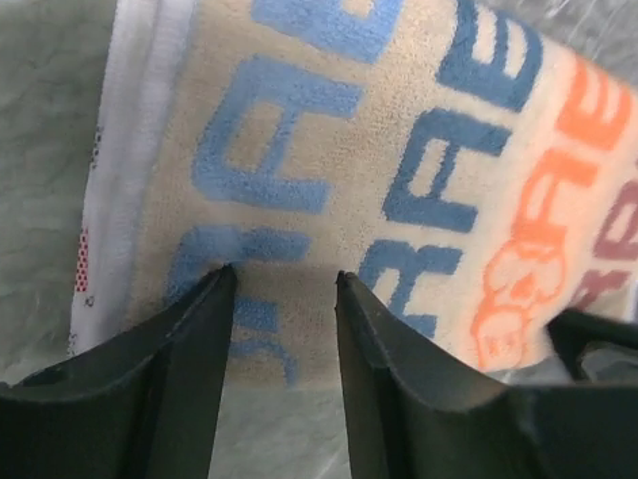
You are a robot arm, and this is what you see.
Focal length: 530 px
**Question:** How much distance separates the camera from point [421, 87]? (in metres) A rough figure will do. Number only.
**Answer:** 0.15

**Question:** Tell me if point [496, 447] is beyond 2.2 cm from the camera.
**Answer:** yes

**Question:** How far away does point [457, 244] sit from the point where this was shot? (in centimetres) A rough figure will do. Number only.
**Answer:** 18

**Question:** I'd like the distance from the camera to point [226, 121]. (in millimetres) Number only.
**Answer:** 123

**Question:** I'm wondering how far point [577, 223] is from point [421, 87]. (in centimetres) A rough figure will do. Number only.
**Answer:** 11

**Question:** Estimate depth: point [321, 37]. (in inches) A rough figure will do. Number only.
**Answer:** 5

